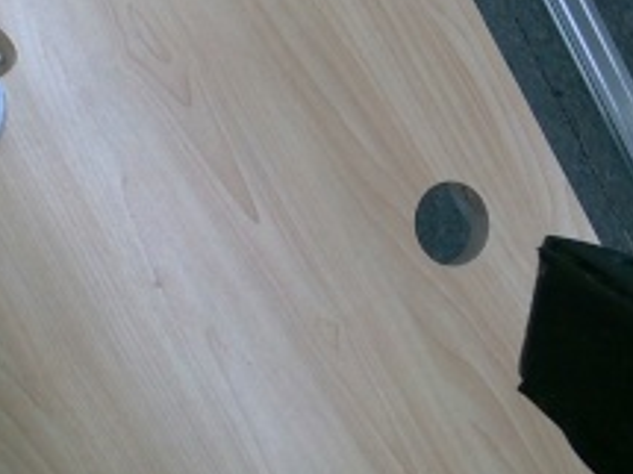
Question: Tell me if the point at x=110, y=154 is nearer to the camera than 22 cm.
[A] No
[B] Yes
Answer: [A]

Question: Tell me the distance from the viewpoint to the point at x=410, y=4.
[A] 39 cm
[B] 84 cm
[C] 8 cm
[D] 18 cm
Answer: [A]

Question: Camera-to-point at x=378, y=301 range?
[A] 10 cm
[B] 24 cm
[C] 37 cm
[D] 16 cm
Answer: [C]

